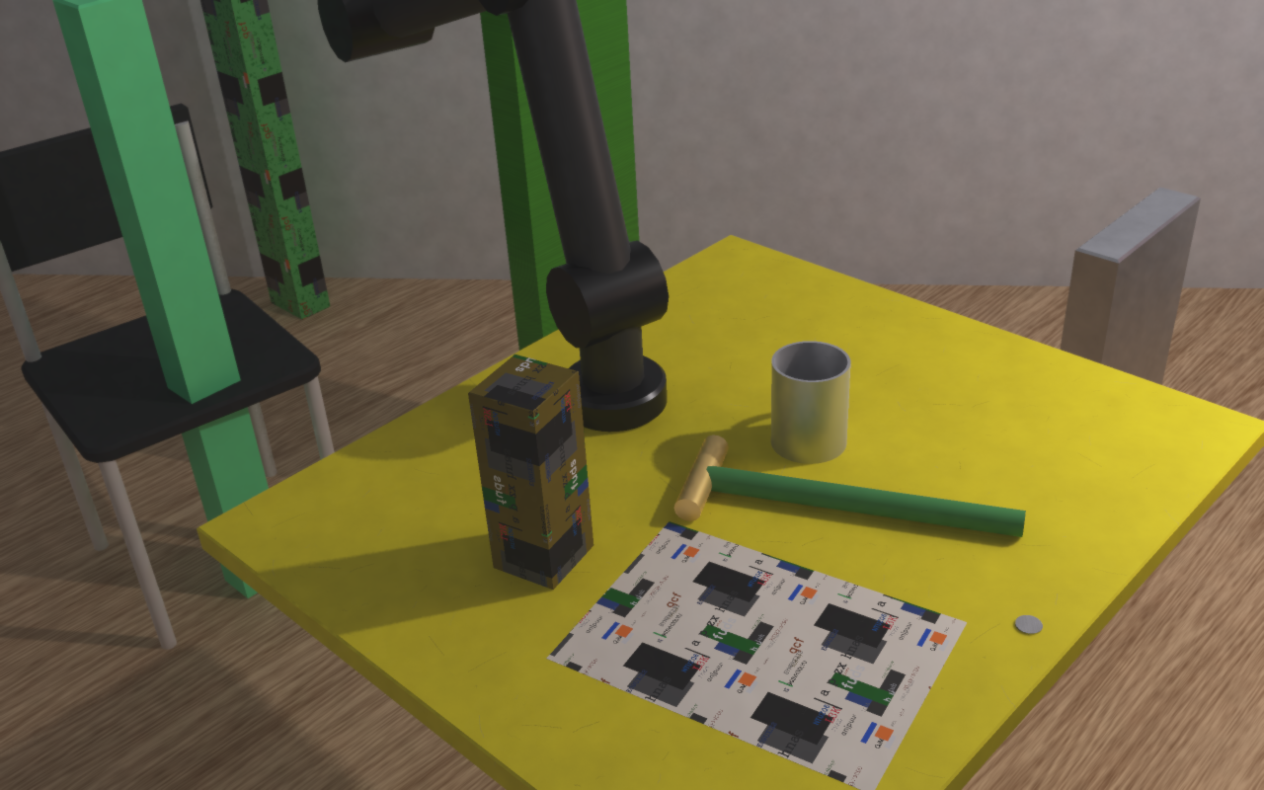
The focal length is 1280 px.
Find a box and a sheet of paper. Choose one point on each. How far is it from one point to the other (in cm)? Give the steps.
Box: pixel (533, 468), depth: about 109.3 cm
Sheet of paper: pixel (765, 652), depth: about 108.5 cm
Gap across the image: about 25.2 cm
Depth gap = 109.3 - 108.5 = 0.8 cm
Straight-line distance = sqrt(gap across the image^2 + depth gap^2) = sqrt(25.2^2 + 0.8^2) = 25.2 cm
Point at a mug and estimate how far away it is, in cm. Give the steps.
Pixel: (810, 404)
Edges: (810, 341), (810, 463)
Apparent span = 463 - 341 = 122 px
True span: about 12.7 cm
Distance = focal length * true span / apparent span = 1280 * 12.7 / 122 = 133.2 cm
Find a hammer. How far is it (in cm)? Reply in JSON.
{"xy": [833, 496], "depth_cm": 122.6}
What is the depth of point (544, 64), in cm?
123.4
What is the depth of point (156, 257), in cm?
209.7
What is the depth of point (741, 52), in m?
3.13
